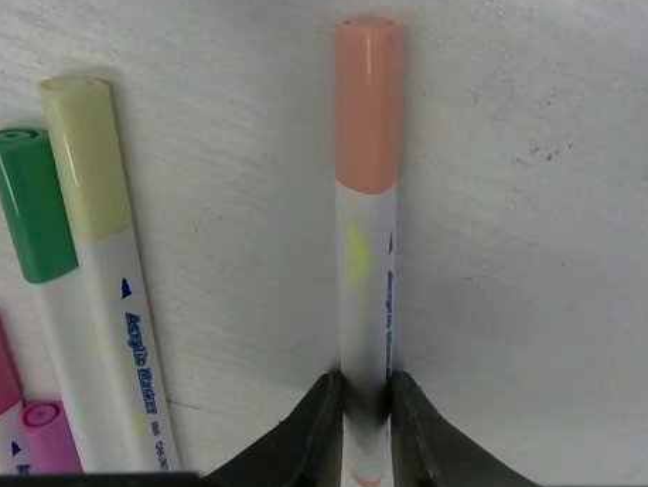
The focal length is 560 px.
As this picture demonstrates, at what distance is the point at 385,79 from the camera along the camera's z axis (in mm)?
103

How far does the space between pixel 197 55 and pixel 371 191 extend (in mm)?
42

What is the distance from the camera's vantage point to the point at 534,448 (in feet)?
0.527

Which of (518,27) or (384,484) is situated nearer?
(518,27)

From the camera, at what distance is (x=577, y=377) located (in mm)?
147

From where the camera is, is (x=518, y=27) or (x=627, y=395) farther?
(x=627, y=395)

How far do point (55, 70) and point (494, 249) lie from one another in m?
0.099

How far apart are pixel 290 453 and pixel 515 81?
0.082m

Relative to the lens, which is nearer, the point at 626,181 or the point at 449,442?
the point at 449,442

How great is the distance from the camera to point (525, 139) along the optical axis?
0.115m

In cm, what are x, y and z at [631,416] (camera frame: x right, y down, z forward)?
(9.1, 5.1, 15.3)

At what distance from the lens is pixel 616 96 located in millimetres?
110

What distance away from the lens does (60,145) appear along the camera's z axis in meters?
0.113

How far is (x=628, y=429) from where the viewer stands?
0.511 feet

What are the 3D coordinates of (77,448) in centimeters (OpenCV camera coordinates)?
(-6.7, 5.6, 15.2)

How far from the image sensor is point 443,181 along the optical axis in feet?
0.395

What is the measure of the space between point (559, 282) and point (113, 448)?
126 millimetres

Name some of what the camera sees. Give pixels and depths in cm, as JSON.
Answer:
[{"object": "peach cap", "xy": [368, 105], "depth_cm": 10.5}, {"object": "green cap", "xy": [30, 204], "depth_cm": 11.9}, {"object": "white pen", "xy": [367, 264], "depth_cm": 11.9}, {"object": "pale yellow cap", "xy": [91, 150], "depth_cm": 11.5}]
